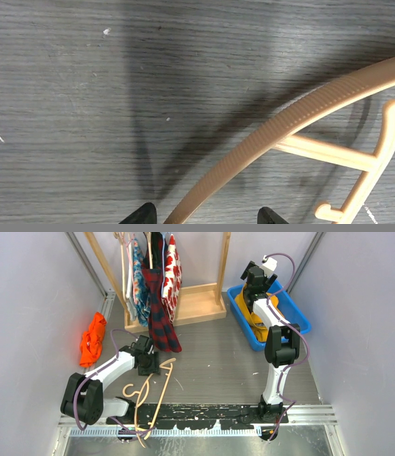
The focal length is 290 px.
[request] Depth of the spot at pixel (297, 142) from the viewer? Tell me briefly.
[reply] Maybe 12.6 centimeters.
[request] Let me know the depth of the spot at pixel (219, 12). Tell me briefly.
[reply] 12.1 centimeters, roughly.
[request] whats closer to the camera the spot at pixel (92, 69) or the spot at pixel (97, 219)
Tell me briefly.
[reply] The spot at pixel (92, 69), by the look of it.
[request] How far away does the spot at pixel (261, 5) sit from the point where this was shot? Tell me briefly.
[reply] Around 12.1 centimeters.
